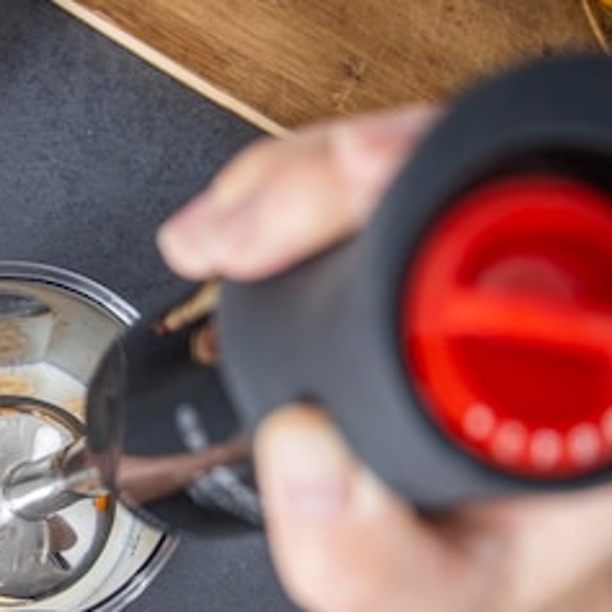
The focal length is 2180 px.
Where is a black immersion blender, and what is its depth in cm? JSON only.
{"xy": [476, 303], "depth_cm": 37.2}
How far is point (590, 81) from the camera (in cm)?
37.0
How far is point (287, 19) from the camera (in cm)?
61.4
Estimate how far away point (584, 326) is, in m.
0.37
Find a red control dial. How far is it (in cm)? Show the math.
Position in the image: (543, 326)
Edge pixels: (499, 179), (587, 471)
Size in pixels = √((587 − 499)² + (471 − 179)²) = 305 px
True size ≈ 5.3 cm
Depth = focal length × true size ÷ size in pixels = 2180 × 5.3 ÷ 305 = 37.9 cm
